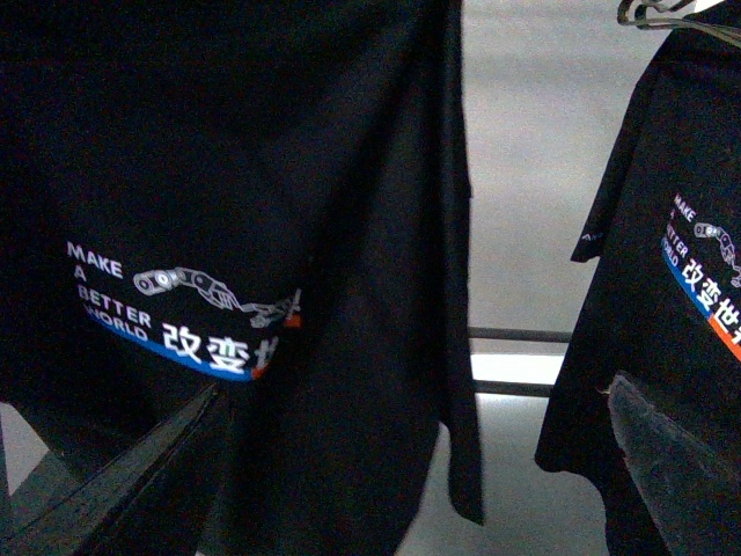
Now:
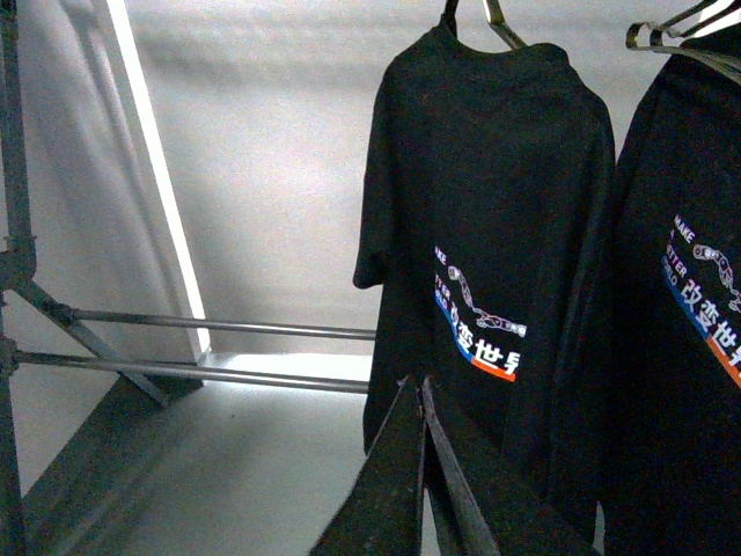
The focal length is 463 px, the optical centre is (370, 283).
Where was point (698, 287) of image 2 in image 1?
[700, 266]
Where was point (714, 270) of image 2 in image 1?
[716, 247]
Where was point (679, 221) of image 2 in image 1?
[679, 200]
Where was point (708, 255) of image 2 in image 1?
[709, 233]
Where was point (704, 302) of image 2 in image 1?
[706, 281]
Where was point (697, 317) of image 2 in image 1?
[698, 297]
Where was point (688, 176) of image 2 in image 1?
[689, 153]
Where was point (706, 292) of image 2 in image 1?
[708, 270]
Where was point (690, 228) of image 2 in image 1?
[691, 207]
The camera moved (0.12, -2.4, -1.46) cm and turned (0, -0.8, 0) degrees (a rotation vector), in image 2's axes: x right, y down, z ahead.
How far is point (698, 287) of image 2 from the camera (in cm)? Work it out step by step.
Same point in image 1: (700, 266)
Lens distortion: small
Corrected for the turn = (700, 266) rotated by (0, 0.8, 0) degrees = (710, 266)
Disparity in y = 266 - 287 = -21 px
Pixels from centre = 266 - 283 = -17 px
Depth = (focal length * move down - pixels from centre * move ahead) / disparity = (463 * (-2.4) - (-17) * (-1.46)) / (-21) = (-1111.2 - 24.82) / (-21) = -1136.02 / (-21) = 54.1 cm
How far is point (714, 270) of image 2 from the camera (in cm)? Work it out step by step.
Same point in image 1: (716, 247)
Lens distortion: small
Corrected for the turn = (716, 247) rotated by (0, 0.8, 0) degrees = (726, 247)
Disparity in y = 247 - 270 = -23 px
Pixels from centre = 247 - 283 = -36 px
Depth = (focal length * move down - pixels from centre * move ahead) / disparity = (463 * (-2.4) - (-36) * (-1.46)) / (-23) = (-1111.2 - 52.56) / (-23) = -1163.76 / (-23) = 50.6 cm
